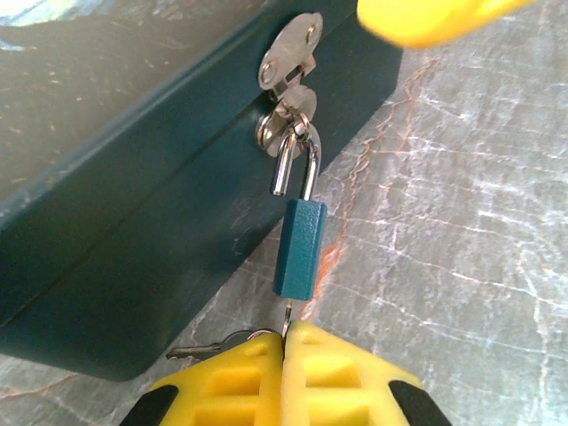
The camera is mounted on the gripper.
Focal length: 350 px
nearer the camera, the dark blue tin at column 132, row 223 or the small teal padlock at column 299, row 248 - the dark blue tin
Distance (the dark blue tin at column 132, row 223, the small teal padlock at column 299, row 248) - 41 mm
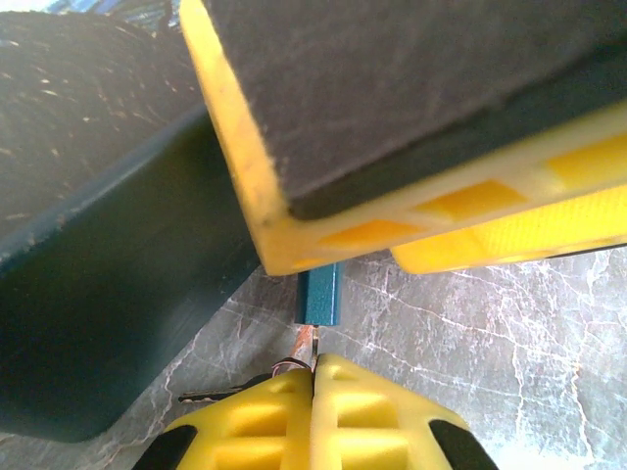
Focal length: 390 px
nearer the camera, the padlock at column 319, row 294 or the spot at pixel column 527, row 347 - the padlock at column 319, row 294
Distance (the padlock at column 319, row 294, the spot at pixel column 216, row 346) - 40 mm
